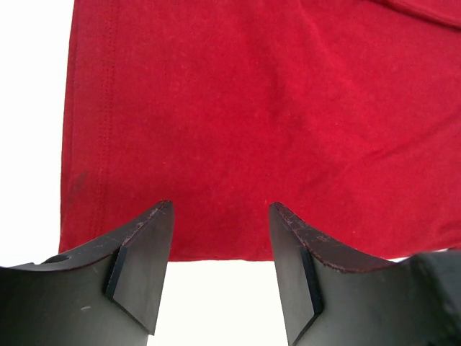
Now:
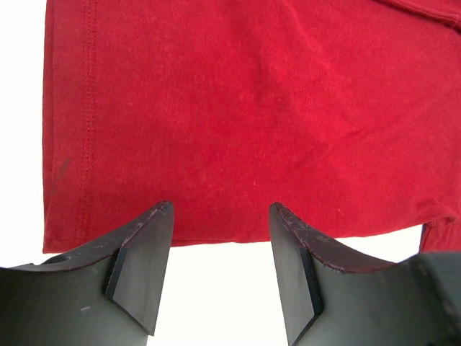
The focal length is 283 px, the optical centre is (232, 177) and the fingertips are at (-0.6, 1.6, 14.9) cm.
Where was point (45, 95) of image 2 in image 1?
[65, 111]
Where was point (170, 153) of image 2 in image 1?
[182, 169]
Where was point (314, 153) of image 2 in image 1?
[329, 173]
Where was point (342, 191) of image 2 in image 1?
[358, 212]
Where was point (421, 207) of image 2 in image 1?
[445, 231]
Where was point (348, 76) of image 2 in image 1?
[370, 93]
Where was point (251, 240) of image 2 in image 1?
[259, 258]
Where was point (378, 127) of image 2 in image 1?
[401, 146]
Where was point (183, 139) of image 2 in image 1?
[195, 156]
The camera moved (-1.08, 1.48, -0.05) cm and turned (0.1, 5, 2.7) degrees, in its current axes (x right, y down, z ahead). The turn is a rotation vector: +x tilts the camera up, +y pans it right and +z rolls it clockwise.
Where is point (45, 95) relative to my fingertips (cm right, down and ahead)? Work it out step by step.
Match in image 1: (65, 111)
Lens distortion: small
Corrected for the turn = (65, 111) rotated by (-0.1, -5, -2.7) degrees = (27, 117)
Shift in y = 117 - 95 = 22 px
Pixels from centre = 117 - 177 = -60 px
Depth = (focal length * move down - pixels from centre * move ahead) / shift = (283 * 1.48 - (-60) * (-0.05)) / 22 = (418.84 - 3) / 22 = 415.84 / 22 = 18.9 cm
Right of the camera: about -12.7 cm
Down from the camera: about -5.5 cm
Offset = (right, down, depth) - fingertips = (-12.7, -5.5, 18.9) - (-0.6, 1.6, 14.9) = (-12.1, -7.1, 4.0) cm
Would closing now pinch that exact spot? no
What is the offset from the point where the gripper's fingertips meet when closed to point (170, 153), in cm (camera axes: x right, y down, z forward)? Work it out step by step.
Match in image 1: (182, 169)
Lens distortion: small
Corrected for the turn = (182, 169) rotated by (-0.1, -5, -2.7) degrees = (156, 172)
Shift in y = 172 - 153 = 19 px
Pixels from centre = 172 - 177 = -5 px
Depth = (focal length * move down - pixels from centre * move ahead) / shift = (283 * 1.48 - (-5) * (-0.05)) / 19 = (418.84 - 0.25) / 19 = 418.59 / 19 = 22.0 cm
Right of the camera = (x - centre x) * depth / focal length = (170 - 232) * 22.0 / 283 = -4.8 cm
Down from the camera = (y - centre y) * depth / focal length = (153 - 177) * 22.0 / 283 = -1.9 cm
Offset = (right, down, depth) - fingertips = (-4.8, -1.9, 22.0) - (-0.6, 1.6, 14.9) = (-4.2, -3.5, 7.1) cm
Would closing now pinch that exact spot? no
